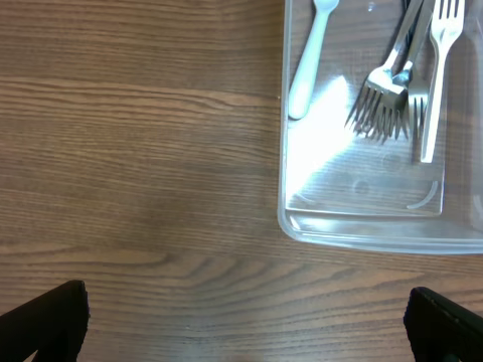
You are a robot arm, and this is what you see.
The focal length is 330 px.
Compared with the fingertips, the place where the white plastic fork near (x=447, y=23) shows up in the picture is higher.
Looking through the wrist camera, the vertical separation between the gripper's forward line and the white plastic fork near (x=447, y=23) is 2.9 in up.
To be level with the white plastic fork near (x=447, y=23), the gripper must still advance 10.9 in.
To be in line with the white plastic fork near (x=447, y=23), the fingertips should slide 7.5 in to the right.
